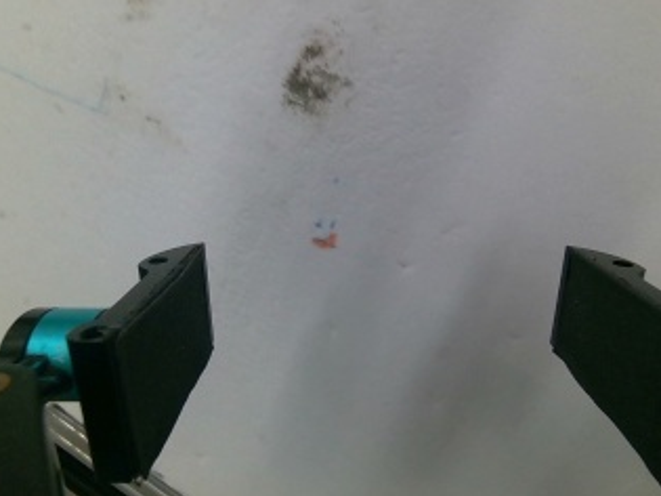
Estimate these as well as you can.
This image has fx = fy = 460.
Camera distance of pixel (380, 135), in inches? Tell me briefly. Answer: Measured from the camera, pixel (380, 135) is 5.8 in away.
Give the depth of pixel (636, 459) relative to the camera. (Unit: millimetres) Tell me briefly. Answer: Along the camera's viewing axis, pixel (636, 459) is 143 mm out.
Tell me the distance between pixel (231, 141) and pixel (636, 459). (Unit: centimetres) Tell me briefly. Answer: The direct distance between pixel (231, 141) and pixel (636, 459) works out to 17.1 cm.
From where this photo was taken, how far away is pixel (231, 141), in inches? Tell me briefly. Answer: The camera is separated from pixel (231, 141) by 6.4 in.
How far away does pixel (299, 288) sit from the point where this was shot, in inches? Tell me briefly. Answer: Pixel (299, 288) is at a depth of 6.5 in.
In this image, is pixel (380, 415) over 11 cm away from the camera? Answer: Yes
